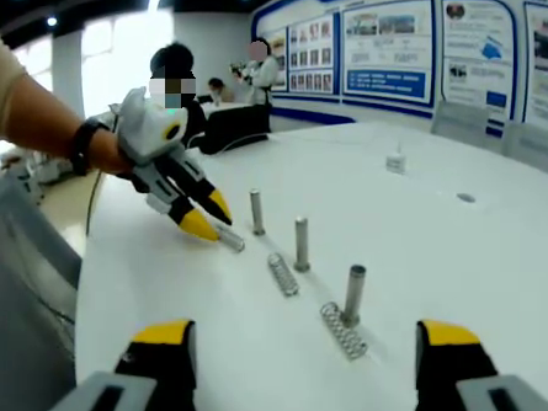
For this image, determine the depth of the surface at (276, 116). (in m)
4.236 m
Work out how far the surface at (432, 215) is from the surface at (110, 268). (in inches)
17.6 in
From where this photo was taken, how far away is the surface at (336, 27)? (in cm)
248.6 cm
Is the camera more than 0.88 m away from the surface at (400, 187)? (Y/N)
N
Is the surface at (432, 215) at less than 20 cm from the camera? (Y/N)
N
